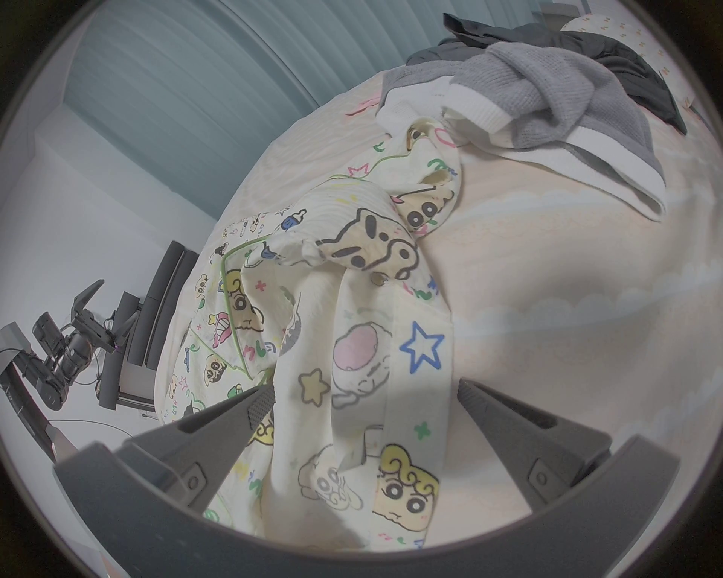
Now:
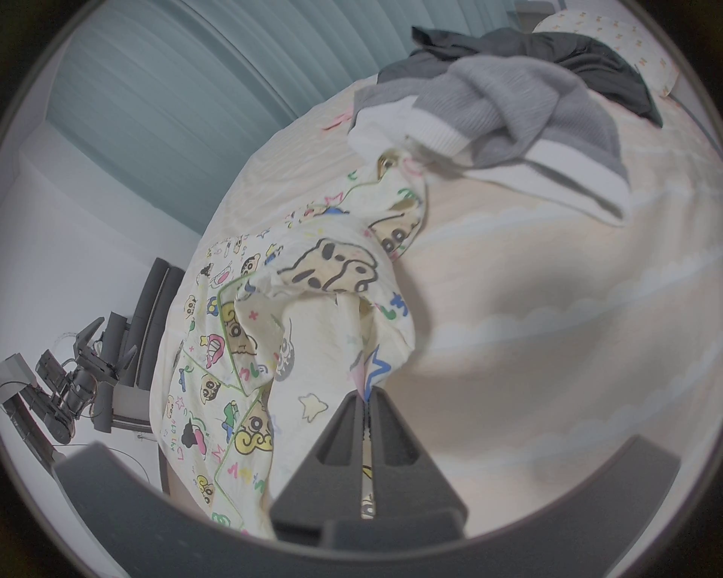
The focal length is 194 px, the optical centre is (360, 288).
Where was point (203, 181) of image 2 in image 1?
[221, 167]
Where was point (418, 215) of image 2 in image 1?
[451, 189]
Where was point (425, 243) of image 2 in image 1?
[464, 220]
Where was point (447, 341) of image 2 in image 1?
[491, 326]
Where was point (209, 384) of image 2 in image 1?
[214, 365]
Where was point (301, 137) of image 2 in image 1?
[324, 123]
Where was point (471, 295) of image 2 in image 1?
[516, 277]
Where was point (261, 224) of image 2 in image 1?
[280, 203]
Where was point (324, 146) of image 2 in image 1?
[349, 129]
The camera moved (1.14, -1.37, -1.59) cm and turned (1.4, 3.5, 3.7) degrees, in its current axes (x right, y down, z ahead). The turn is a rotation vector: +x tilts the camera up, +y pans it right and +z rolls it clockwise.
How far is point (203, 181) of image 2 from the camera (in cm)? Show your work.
Same point in image 1: (221, 167)
Lens distortion: too large to triangulate
Depth by eye ~ 124.5 cm
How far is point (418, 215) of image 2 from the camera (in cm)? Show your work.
Same point in image 1: (451, 189)
Lens distortion: too large to triangulate
Depth by eye ~ 14.1 cm
